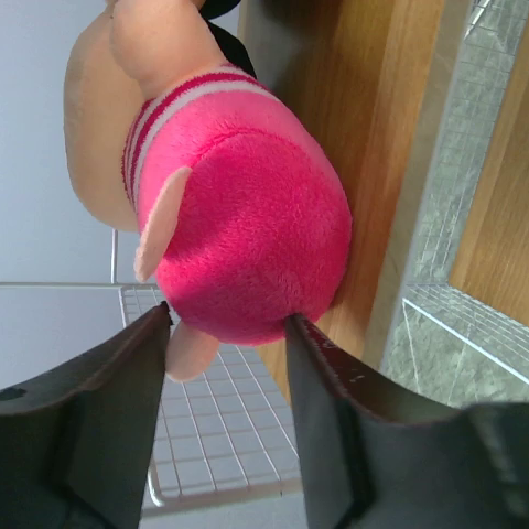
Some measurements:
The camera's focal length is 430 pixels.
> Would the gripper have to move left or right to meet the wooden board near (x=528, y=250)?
In the photo, the wooden board near (x=528, y=250) is found to the right of the gripper.
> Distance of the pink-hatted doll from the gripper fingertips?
The separation between the fingertips and the pink-hatted doll measures 46 mm.
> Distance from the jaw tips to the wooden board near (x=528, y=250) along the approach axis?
In the pointing direction, the distance still to close between the jaws and the wooden board near (x=528, y=250) is 146 mm.
